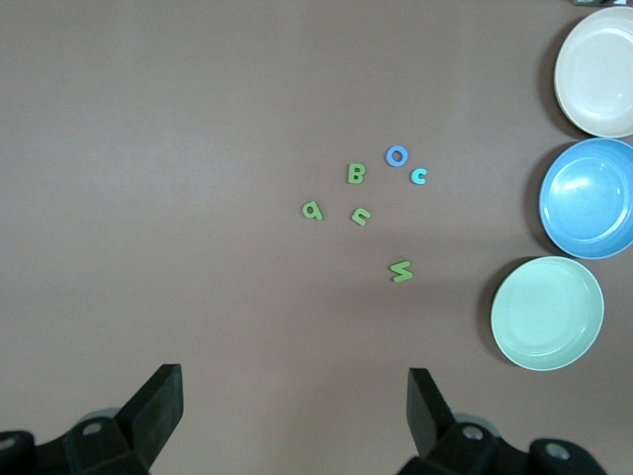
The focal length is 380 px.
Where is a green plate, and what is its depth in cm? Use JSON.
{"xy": [548, 306], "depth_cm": 65.8}
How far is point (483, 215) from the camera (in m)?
0.637
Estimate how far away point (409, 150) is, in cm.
61.7
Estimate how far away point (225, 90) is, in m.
0.588
